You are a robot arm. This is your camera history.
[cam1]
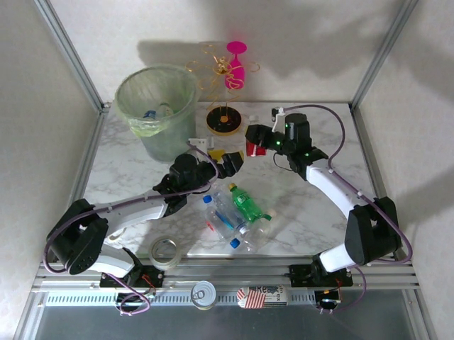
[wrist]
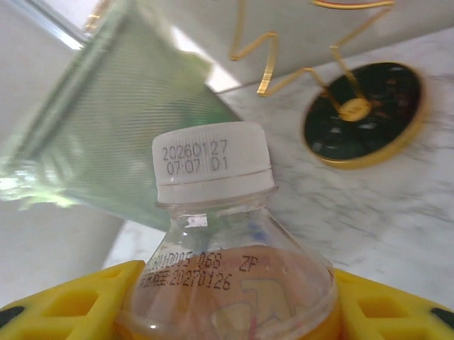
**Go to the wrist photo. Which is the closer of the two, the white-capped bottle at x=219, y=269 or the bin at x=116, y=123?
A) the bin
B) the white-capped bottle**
B

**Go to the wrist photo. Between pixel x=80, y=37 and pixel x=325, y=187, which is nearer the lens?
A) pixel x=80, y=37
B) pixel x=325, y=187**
B

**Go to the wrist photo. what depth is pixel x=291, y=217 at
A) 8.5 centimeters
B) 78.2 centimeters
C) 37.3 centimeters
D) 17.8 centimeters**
C

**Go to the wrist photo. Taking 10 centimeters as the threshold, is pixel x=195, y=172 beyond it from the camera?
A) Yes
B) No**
B

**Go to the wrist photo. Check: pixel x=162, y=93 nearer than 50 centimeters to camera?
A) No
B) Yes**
B

